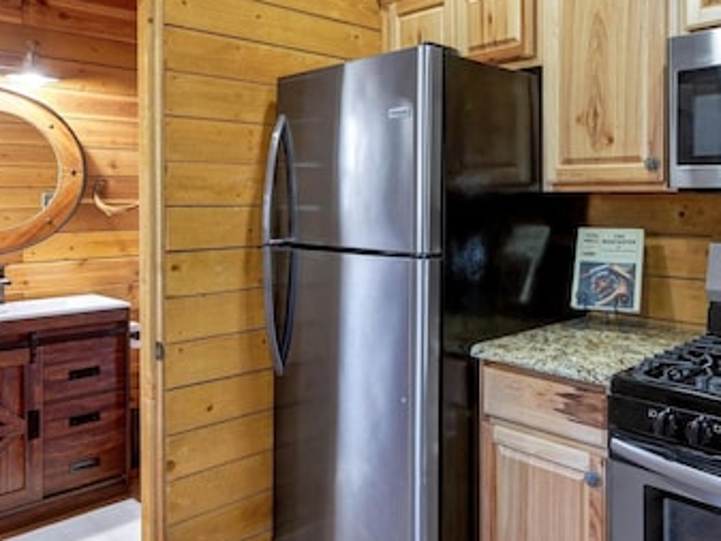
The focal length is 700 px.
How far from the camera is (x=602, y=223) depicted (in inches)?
90.5

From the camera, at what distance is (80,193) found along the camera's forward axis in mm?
3576

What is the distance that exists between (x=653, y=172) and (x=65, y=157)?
2780mm

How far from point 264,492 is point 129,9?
2504mm

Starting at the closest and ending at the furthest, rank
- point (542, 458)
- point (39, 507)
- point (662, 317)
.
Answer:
point (542, 458)
point (662, 317)
point (39, 507)

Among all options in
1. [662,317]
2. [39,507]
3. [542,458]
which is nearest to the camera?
[542,458]

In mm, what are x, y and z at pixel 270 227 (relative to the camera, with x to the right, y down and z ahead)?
(-276, -143, 2338)

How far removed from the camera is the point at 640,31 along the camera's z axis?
5.92 feet

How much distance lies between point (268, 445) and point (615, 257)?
1354 millimetres

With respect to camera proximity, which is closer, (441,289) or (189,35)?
(441,289)

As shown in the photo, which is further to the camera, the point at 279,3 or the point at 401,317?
the point at 279,3

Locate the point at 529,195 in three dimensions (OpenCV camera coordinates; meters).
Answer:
(0.53, -0.23, 2.13)

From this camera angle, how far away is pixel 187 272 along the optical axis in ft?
7.69

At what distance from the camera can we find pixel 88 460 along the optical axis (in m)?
3.30

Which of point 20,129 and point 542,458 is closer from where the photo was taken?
point 542,458

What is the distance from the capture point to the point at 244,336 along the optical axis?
2490mm

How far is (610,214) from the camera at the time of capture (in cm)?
227

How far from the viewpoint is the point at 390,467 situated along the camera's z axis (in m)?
2.02

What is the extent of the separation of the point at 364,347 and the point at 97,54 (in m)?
2.39

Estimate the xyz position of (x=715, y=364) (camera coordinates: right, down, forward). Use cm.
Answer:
(87, 23, 162)

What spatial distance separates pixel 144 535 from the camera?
241cm

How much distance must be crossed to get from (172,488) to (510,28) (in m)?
1.80

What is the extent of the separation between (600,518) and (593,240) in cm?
91
